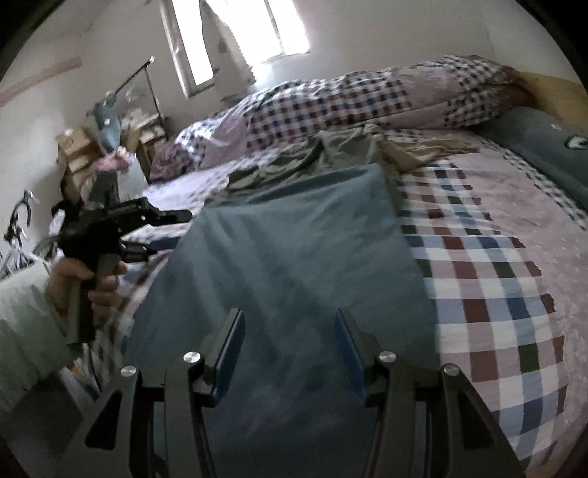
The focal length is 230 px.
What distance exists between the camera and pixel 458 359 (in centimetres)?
11.3

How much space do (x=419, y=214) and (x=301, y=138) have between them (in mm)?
642

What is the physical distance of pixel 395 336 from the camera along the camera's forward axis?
12.6cm

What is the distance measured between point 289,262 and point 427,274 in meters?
0.126

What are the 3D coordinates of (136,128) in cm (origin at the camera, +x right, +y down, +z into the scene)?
(-108.0, -88.9, 113.2)

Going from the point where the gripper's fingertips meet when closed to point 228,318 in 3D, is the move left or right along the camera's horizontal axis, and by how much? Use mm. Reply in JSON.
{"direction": "left", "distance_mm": 30}

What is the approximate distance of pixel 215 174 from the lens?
0.716 metres

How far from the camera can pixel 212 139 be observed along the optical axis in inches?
34.03

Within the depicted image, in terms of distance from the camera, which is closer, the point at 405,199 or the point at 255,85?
the point at 405,199

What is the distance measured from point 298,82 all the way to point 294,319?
1114 millimetres

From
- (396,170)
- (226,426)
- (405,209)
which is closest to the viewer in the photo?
(226,426)

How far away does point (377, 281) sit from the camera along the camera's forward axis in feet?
0.524

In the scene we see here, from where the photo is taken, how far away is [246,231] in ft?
0.826

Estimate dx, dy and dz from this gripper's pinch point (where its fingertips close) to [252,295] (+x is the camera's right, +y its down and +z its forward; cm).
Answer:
(-3.2, -0.4, 5.3)

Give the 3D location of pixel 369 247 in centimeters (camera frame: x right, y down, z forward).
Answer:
(6.8, -0.7, 18.8)

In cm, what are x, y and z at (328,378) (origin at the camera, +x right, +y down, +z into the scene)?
(2.3, 7.5, 12.2)

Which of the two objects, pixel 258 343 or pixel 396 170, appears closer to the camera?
pixel 258 343

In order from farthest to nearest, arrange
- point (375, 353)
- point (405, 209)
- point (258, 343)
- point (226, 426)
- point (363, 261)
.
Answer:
point (405, 209) > point (363, 261) > point (258, 343) > point (226, 426) > point (375, 353)

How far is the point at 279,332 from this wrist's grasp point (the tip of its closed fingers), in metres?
0.032

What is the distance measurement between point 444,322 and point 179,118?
1931 mm

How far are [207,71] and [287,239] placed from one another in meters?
1.715

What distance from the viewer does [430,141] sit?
0.434 m

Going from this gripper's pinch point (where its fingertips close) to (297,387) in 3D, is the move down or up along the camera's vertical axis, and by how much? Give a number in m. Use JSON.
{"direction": "down", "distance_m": 0.045}

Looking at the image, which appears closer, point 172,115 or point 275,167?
point 275,167

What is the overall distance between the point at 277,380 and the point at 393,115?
87.0 cm

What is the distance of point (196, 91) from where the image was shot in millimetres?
1249

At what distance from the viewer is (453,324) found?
134 mm
